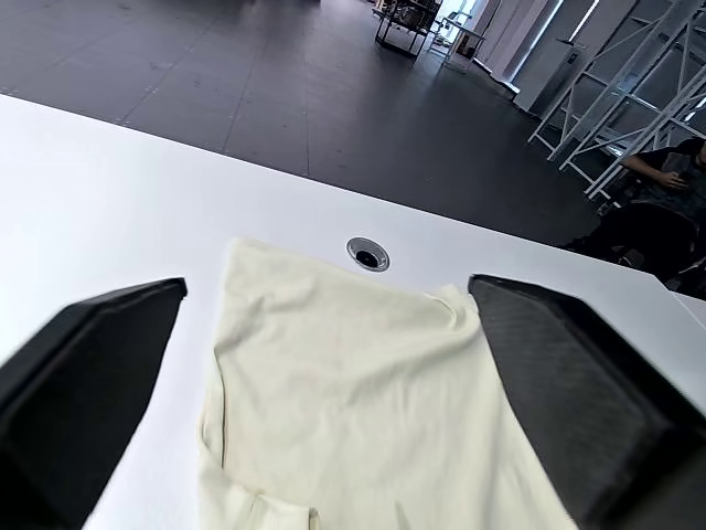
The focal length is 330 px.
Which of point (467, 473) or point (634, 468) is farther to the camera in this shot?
point (467, 473)

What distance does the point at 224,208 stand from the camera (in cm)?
39.8

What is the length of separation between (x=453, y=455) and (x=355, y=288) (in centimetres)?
18.9

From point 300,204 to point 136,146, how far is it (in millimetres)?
213

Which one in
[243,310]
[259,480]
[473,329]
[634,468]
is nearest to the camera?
[634,468]

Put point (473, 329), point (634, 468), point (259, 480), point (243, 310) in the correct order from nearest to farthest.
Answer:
point (634, 468) → point (259, 480) → point (243, 310) → point (473, 329)

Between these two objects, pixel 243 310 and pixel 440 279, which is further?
pixel 440 279

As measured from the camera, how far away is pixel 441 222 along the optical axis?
0.566 meters

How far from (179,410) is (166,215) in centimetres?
21.7

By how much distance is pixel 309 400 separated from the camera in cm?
26.8

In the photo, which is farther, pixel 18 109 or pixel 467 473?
pixel 18 109

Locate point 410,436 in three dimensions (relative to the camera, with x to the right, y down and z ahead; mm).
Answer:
(48, 128, 275)

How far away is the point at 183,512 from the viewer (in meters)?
0.193

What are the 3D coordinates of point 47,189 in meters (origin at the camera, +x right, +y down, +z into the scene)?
(-0.299, -0.090, 0.326)

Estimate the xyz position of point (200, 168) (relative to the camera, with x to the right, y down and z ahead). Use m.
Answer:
(-0.198, -0.146, 0.434)

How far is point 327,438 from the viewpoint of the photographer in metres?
0.251

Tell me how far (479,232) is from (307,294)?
377 mm

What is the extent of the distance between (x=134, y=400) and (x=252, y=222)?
13.63 inches

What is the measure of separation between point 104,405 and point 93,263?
0.288 m

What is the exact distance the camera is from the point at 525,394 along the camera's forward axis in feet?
0.240

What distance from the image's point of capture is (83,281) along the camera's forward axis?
272mm

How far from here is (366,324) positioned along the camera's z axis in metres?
0.346

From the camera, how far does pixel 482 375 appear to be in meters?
0.351
